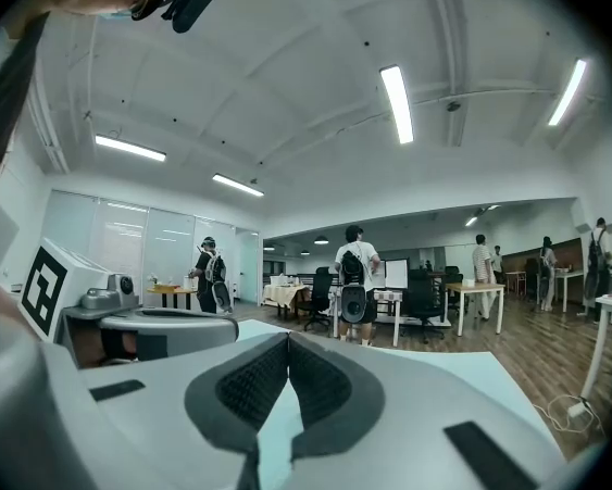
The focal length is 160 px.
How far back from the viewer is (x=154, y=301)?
7.775 ft

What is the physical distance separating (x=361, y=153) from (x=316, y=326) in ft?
12.301

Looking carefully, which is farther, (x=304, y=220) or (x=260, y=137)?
(x=304, y=220)

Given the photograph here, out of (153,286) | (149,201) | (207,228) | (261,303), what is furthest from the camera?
(261,303)

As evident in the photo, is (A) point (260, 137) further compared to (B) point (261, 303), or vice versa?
(B) point (261, 303)

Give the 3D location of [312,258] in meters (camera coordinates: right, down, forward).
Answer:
(0.213, 0.417, 5.252)

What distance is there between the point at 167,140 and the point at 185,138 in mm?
452

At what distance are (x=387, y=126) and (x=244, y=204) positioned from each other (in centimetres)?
400.4

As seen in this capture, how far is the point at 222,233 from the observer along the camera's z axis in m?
3.880

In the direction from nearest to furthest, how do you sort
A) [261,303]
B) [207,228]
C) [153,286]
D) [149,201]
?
[153,286] < [149,201] < [207,228] < [261,303]

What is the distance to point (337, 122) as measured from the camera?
8.514 feet

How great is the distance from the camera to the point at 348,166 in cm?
366.5

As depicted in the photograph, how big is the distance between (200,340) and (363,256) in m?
2.147

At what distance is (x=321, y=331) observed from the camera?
103.29 inches

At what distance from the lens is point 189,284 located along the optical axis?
89.91 inches

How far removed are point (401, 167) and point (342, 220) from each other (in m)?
1.664

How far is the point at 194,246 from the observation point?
3.248 m

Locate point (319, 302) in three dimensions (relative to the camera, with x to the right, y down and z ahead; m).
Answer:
(0.255, 1.071, 2.957)

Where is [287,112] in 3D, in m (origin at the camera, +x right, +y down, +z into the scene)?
(-0.261, -2.260, 2.372)

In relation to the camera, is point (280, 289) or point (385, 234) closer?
point (280, 289)

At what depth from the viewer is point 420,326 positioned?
8.186 feet

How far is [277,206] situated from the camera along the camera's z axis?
15.786ft

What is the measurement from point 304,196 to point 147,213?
12.230 ft
